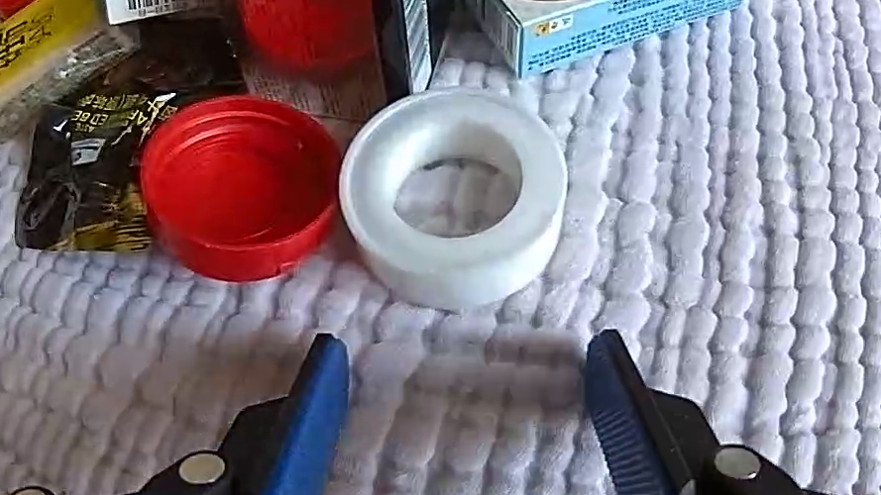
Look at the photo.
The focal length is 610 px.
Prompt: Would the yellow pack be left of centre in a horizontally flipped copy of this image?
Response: No

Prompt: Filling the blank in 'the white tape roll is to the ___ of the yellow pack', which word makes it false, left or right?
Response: Left

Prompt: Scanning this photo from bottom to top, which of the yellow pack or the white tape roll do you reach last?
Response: The yellow pack

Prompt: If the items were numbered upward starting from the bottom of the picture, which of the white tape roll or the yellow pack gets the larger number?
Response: The yellow pack

